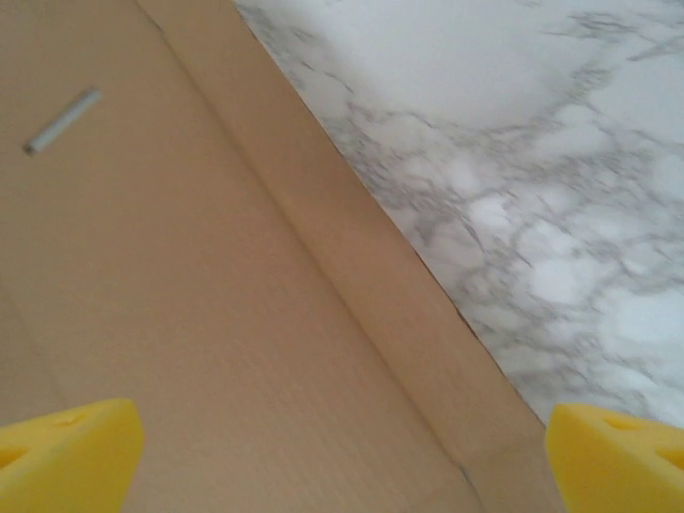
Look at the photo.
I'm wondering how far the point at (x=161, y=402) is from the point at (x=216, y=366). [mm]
Approximately 37 mm.
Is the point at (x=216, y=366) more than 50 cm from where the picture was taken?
no
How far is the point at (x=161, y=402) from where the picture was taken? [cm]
Depth: 22.5 cm.
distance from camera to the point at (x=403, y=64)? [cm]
Approximately 22.4 cm.
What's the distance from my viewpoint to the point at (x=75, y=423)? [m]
The depth is 0.077 m.
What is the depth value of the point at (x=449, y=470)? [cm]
20.1 cm, roughly.
